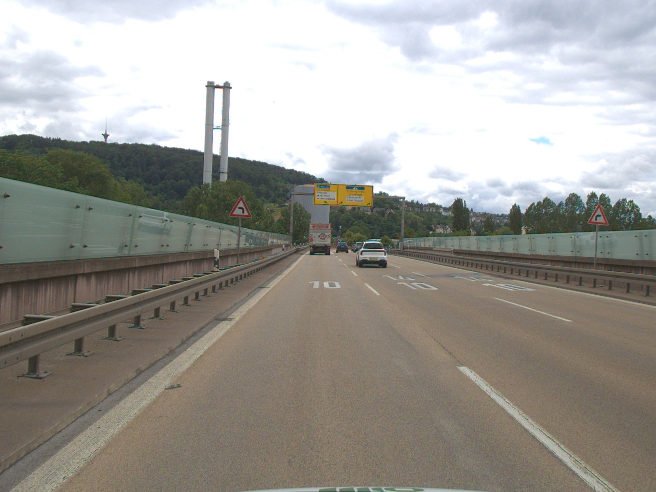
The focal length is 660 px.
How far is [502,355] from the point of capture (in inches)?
373

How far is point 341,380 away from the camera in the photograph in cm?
767

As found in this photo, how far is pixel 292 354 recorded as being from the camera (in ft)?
30.4

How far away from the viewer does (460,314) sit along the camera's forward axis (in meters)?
14.9

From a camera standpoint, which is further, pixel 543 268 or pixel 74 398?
pixel 543 268

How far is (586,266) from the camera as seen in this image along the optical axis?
27782 millimetres

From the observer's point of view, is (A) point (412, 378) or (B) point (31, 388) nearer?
(B) point (31, 388)

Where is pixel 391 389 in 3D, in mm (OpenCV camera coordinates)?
(682, 1465, 7085)

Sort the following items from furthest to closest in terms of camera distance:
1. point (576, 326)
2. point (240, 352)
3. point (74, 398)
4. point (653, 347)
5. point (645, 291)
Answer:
1. point (645, 291)
2. point (576, 326)
3. point (653, 347)
4. point (240, 352)
5. point (74, 398)

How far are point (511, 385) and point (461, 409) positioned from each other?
136cm

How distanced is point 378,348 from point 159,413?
454 cm

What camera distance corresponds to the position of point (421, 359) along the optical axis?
9.06 m

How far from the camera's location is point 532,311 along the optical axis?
15.8 meters

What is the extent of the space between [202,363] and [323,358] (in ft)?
5.37

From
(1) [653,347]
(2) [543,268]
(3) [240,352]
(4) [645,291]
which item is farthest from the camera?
(2) [543,268]

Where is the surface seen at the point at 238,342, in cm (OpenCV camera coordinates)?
(-140, 144, 1038)

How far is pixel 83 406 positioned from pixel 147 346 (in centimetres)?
332

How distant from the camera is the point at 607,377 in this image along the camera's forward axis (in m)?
7.90

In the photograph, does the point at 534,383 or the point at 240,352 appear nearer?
the point at 534,383

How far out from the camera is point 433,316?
14409 millimetres

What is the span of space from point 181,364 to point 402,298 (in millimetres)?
11463

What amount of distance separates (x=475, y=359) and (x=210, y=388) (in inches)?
150

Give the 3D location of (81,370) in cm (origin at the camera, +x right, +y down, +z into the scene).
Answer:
(-274, 133, 742)
